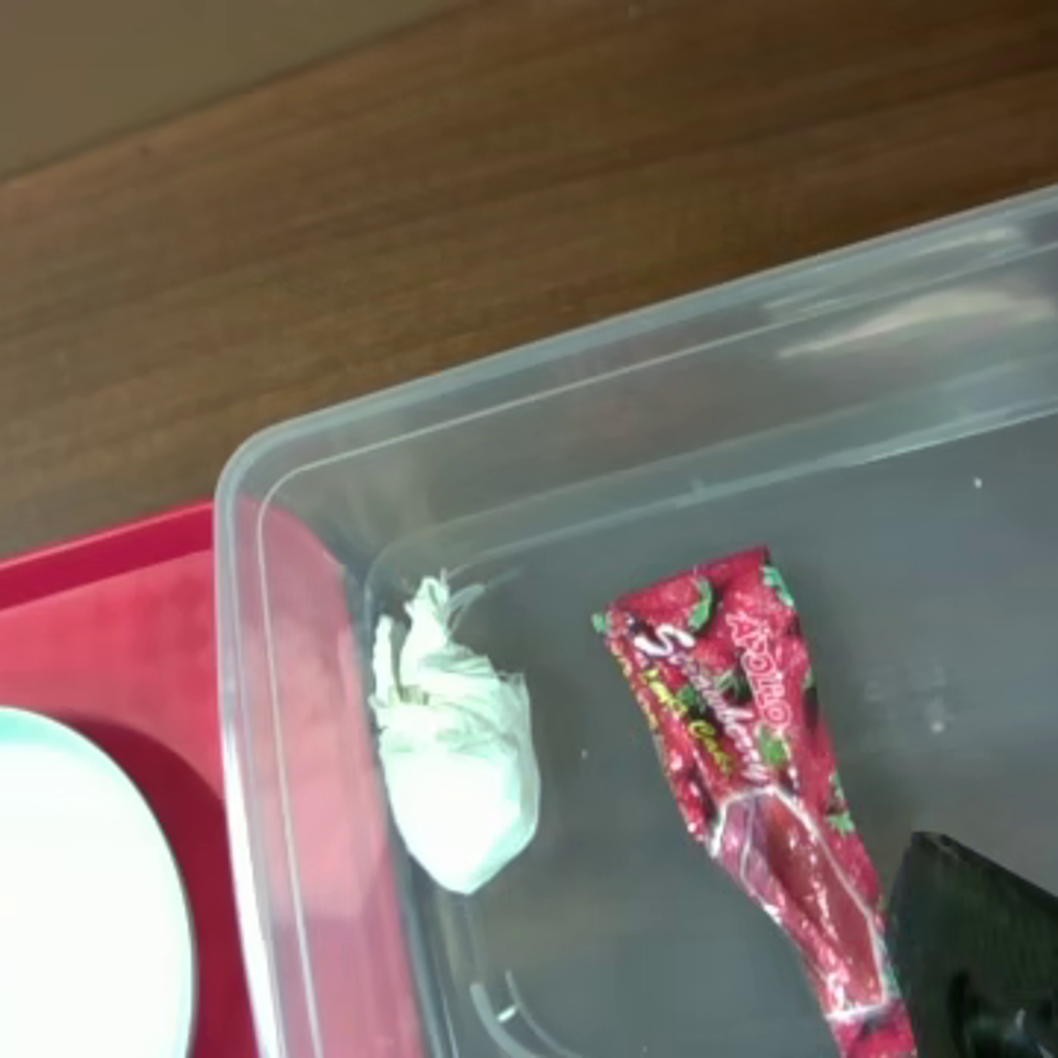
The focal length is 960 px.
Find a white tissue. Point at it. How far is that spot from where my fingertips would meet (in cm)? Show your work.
Where the fingertips would meet: pixel (429, 876), depth ≈ 9.5 cm
White tissue: pixel (451, 706), depth ≈ 27.4 cm
Ahead = object depth - fingertip depth = 27.4 - 9.5 = 17.9 cm
Right of the fingertips ≈ 0.6 cm
Down from the fingertips ≈ 1.7 cm
Straight-line distance = √(ahead² + right² + down²) = √(17.9² + 0.6² + 1.7²) = 18.0 cm
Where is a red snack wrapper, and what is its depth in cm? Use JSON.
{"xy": [706, 642], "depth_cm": 28.1}
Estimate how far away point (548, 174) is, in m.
0.381
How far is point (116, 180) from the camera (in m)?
0.443
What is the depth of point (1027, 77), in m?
0.343
